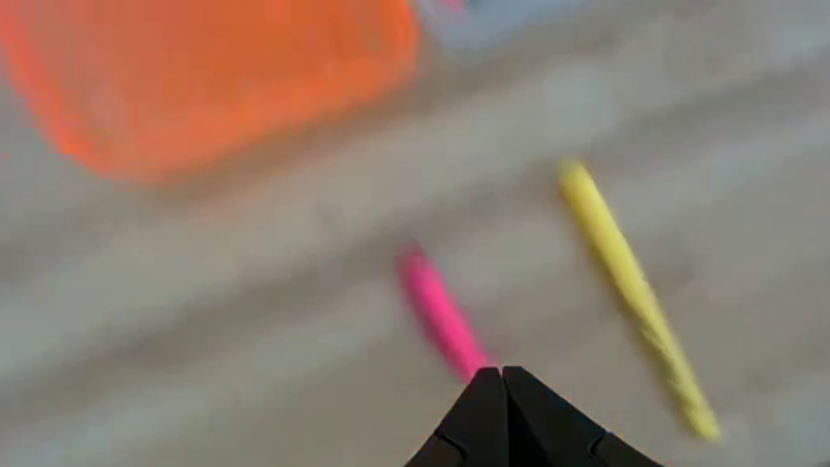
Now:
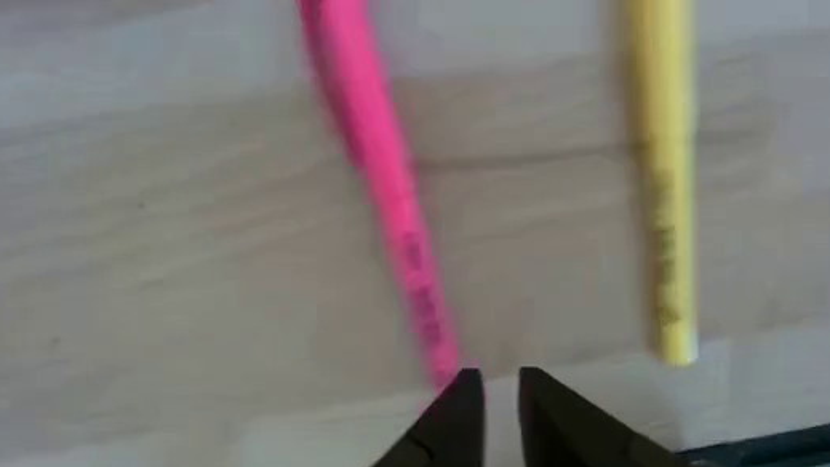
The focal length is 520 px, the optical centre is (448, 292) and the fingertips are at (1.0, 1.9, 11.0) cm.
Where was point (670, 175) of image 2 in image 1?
[643, 309]
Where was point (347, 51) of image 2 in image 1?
[436, 299]
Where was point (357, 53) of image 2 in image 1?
[441, 299]
